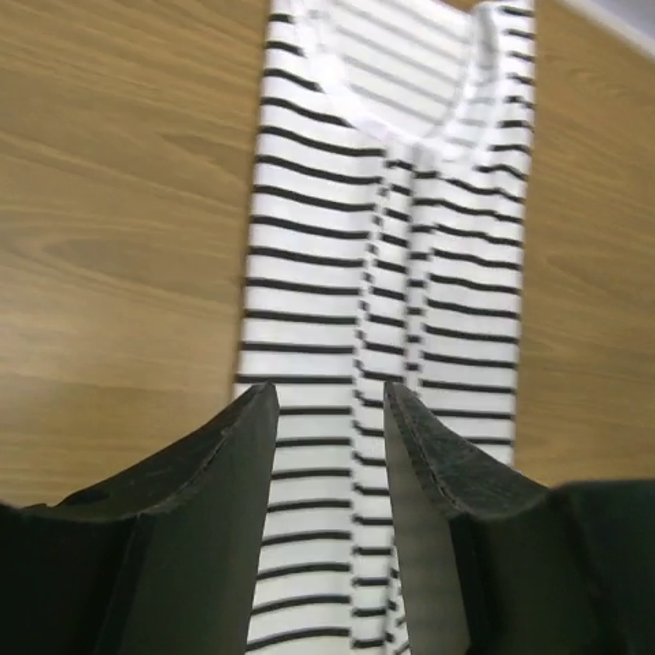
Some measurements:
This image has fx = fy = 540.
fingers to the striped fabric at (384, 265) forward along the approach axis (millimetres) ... 179
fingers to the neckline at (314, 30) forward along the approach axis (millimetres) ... 289
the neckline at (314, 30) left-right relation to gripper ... left
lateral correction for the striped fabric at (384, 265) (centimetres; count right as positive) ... 2.9
